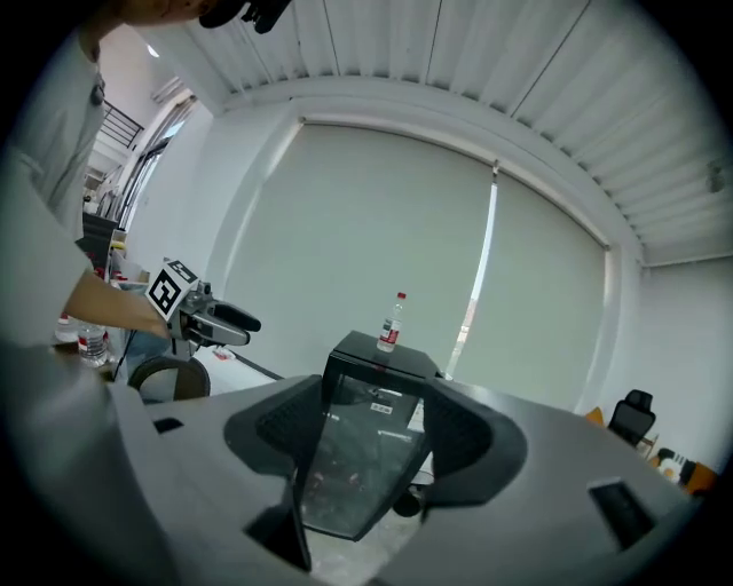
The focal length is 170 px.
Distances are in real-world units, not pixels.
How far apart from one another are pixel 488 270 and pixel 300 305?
4.287 feet

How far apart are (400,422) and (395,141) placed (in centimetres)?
174.1

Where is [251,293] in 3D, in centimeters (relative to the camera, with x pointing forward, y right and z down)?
(112.7, -88.0, -0.2)

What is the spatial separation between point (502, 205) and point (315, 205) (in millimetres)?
1414

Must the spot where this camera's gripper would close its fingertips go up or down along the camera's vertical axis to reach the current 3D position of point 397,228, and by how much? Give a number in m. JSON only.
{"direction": "up", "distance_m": 0.485}

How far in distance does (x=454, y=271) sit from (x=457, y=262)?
0.068 meters

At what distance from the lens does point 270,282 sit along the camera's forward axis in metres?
1.122

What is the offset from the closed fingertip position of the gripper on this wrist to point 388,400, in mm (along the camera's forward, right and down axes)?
(338, 59, 249)

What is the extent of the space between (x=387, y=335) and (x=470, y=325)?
0.738m

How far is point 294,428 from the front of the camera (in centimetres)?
6.1

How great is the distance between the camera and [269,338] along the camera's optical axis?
3.671 ft

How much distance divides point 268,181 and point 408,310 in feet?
4.892

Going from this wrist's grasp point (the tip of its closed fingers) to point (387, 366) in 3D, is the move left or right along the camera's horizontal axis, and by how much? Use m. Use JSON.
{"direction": "right", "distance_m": 0.057}

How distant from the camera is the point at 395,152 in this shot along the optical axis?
1.105 meters

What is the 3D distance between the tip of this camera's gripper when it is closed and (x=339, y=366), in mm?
403

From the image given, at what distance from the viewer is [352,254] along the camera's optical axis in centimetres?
109.8

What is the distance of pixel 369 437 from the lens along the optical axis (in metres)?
0.443

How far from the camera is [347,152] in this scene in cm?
112.3

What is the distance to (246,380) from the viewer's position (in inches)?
40.71

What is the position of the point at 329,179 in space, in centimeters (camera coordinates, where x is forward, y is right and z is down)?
(112.2, -30.6, -85.0)

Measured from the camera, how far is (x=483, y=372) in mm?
1033

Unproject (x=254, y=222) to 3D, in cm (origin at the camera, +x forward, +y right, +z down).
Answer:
(114.0, -90.0, -55.4)
